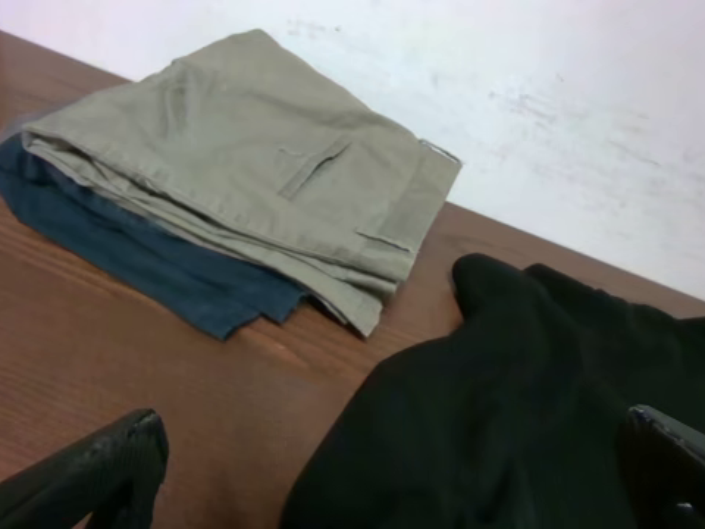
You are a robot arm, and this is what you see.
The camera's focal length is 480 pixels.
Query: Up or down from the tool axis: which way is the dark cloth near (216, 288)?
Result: Down
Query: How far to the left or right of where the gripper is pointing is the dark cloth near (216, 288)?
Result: Left by 0.118 meters
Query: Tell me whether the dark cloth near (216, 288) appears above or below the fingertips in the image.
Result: Above
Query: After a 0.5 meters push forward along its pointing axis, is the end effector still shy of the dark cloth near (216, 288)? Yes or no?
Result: No
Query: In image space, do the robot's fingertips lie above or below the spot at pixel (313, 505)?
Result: Above
